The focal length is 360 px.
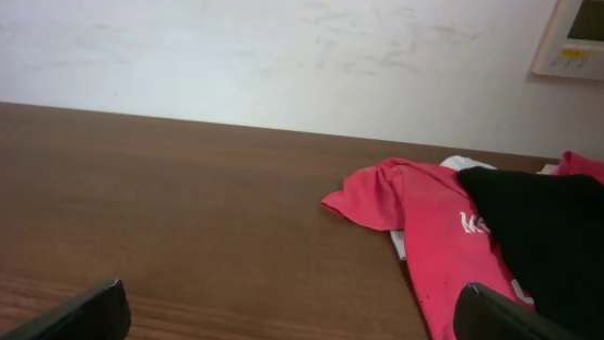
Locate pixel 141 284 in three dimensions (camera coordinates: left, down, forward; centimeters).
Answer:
(14.0, 10.0, 30.4)

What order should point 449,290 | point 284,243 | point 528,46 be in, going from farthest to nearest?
point 528,46, point 284,243, point 449,290

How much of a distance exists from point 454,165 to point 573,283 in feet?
0.73

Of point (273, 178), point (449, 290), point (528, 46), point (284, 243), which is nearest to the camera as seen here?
point (449, 290)

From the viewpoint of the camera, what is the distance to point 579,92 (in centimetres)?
57.5

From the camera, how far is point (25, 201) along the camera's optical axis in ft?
1.27

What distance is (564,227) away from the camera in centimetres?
40.3

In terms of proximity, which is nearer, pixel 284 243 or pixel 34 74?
pixel 284 243

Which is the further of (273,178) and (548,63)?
(548,63)

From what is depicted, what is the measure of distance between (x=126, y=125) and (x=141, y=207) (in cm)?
24.6

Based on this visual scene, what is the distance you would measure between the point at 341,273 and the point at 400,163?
0.725ft

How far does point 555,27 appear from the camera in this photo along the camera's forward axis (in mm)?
523

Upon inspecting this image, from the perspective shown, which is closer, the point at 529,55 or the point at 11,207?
the point at 11,207

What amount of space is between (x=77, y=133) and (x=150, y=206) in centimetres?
25.0

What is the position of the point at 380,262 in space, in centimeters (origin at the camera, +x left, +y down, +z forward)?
(-7.9, 9.3, 35.8)

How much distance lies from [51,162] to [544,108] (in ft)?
2.47

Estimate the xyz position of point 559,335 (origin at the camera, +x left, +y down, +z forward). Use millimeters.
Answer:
(-47, 30, 65)

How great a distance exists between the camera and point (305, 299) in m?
0.31

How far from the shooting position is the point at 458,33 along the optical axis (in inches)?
21.34

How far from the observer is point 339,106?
0.60 meters

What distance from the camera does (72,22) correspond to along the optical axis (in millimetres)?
552

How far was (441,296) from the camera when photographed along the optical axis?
1.037ft

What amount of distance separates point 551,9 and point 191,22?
53.5 centimetres
